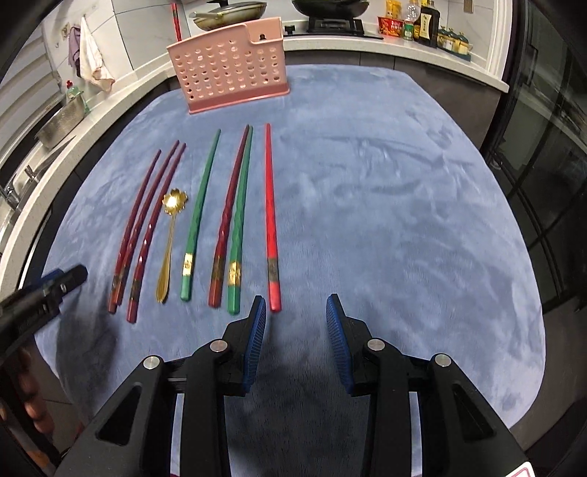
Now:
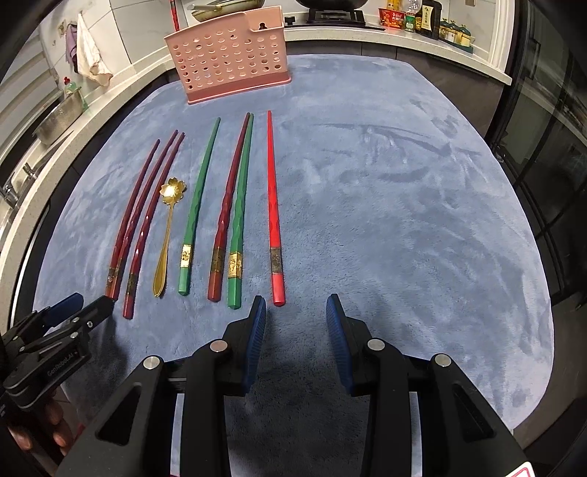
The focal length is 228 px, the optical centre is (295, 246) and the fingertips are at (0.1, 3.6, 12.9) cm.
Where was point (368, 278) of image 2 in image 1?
[359, 287]
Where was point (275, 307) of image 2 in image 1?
[272, 314]
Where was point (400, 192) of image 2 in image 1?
[392, 204]
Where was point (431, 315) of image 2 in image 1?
[420, 321]
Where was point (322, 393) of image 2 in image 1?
[315, 395]
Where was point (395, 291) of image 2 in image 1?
[385, 299]
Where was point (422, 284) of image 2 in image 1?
[411, 293]
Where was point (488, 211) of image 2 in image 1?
[479, 222]
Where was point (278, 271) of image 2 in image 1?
[275, 280]
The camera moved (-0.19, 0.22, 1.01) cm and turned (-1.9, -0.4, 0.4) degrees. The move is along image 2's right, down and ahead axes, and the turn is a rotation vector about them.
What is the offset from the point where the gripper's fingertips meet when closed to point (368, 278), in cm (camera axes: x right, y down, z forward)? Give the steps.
In image 1: (359, 287)
Lens distortion: small
With the camera's turn undone = (359, 287) rotated by (1.9, 0.4, -0.4) degrees = (361, 279)
Shift in x = 361 − 368 = -7 px, too small to triangulate
Depth ≈ 14.4 cm
Right of the camera ≈ 4.8 cm
Down from the camera ≈ 2.1 cm
From the fingertips = (right, down, depth) − fingertips = (4.8, 2.1, 14.4) − (0.1, 3.6, 12.9) = (4.7, -1.5, 1.5) cm
Between the fingers? no
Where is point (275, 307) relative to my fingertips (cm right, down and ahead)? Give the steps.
In image 1: (272, 314)
Lens distortion: small
With the camera's turn undone = (272, 314) rotated by (1.9, 0.4, -0.4) degrees = (274, 306)
Shift in x = 274 − 275 = -1 px, too small to triangulate
Depth ≈ 14.2 cm
Right of the camera = (x − centre x) × depth ÷ focal length = (275 − 295) × 14.2 ÷ 228 = -1.2 cm
Down from the camera = (y − centre y) × depth ÷ focal length = (307 − 246) × 14.2 ÷ 228 = 3.8 cm
From the fingertips = (right, down, depth) − fingertips = (-1.2, 3.8, 14.2) − (0.1, 3.6, 12.9) = (-1.3, 0.2, 1.3) cm
Between the fingers? maybe
